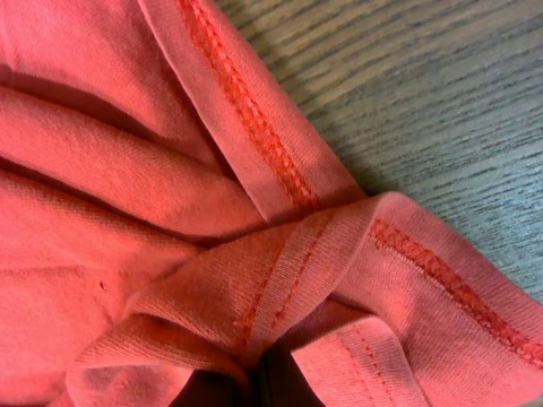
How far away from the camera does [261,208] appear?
0.10 m

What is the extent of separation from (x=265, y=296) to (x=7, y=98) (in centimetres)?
8.2

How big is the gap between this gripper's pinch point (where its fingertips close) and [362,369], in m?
0.04

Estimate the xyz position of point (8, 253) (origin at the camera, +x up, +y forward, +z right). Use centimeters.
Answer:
(-1.5, 10.8, -8.0)

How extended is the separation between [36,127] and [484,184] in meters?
0.12

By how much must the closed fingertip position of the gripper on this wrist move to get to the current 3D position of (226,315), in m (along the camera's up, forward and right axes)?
(0.010, -0.015, -0.005)

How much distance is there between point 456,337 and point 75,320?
4.56 inches

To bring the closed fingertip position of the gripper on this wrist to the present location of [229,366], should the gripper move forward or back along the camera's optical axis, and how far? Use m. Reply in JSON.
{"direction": "back", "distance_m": 0.027}

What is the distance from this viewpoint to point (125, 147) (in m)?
0.09

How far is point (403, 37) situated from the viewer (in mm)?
92

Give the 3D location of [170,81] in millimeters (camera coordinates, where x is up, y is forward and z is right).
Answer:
(30, 90, -25)

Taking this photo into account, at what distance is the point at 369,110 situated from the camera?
0.10 meters

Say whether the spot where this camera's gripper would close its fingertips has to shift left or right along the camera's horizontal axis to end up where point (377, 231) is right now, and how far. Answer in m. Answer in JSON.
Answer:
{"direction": "right", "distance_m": 0.031}

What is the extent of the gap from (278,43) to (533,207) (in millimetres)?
84

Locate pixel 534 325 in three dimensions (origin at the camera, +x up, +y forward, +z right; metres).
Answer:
(-0.032, 0.098, 0.068)

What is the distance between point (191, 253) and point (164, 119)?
1.45 inches

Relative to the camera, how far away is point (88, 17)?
3.41 inches

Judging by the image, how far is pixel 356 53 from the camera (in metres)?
0.09

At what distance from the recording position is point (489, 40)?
92 millimetres

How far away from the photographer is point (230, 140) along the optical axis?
92mm

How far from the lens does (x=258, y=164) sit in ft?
0.31

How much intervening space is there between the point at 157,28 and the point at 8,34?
0.04m
